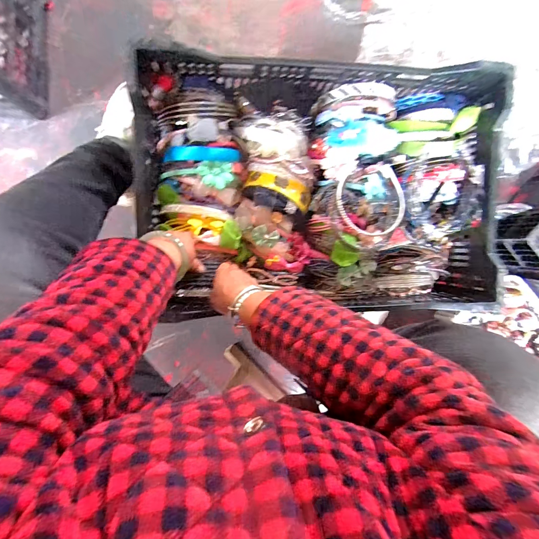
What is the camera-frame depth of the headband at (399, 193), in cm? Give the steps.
Edges: (373, 164), (373, 237)
Real size across the view ≈ 12.6 cm
Size in pixels = 237 − 164 = 73 px
Focal length ≈ 300 px
Distance from the camera = focal length × real size / size in pixels = 300 × 12.6 / 73 = 51.8 cm
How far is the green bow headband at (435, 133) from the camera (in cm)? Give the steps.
Edges: (398, 145), (481, 112)
Real size across the view ≈ 16.1 cm
Size in pixels = √((481 − 398)² + (145 − 112)²) = 89 px
Distance from the camera = focal length × real size / size in pixels = 300 × 16.1 / 89 = 54.3 cm
